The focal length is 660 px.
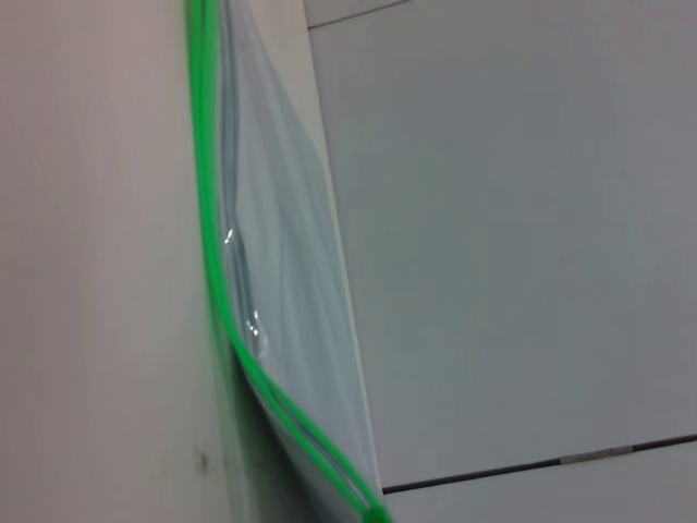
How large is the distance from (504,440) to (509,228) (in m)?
0.145

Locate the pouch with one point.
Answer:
[279,294]

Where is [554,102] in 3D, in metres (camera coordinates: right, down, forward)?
(0.145, -0.117, 0.485)

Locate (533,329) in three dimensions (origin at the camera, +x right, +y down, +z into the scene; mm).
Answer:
(119, 45, 445)

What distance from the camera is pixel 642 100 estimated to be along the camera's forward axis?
1.548 feet

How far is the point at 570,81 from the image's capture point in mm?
487

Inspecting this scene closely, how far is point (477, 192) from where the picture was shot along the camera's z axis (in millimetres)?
478

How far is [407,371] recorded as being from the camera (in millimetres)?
454

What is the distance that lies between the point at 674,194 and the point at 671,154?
0.029 meters

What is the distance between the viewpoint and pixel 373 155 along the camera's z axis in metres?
0.509

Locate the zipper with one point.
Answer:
(218, 294)

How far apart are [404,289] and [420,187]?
0.257 feet

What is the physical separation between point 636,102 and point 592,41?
5.9cm

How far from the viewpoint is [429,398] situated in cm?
44.7

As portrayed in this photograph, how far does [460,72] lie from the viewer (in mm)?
513

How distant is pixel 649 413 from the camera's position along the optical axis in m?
0.418
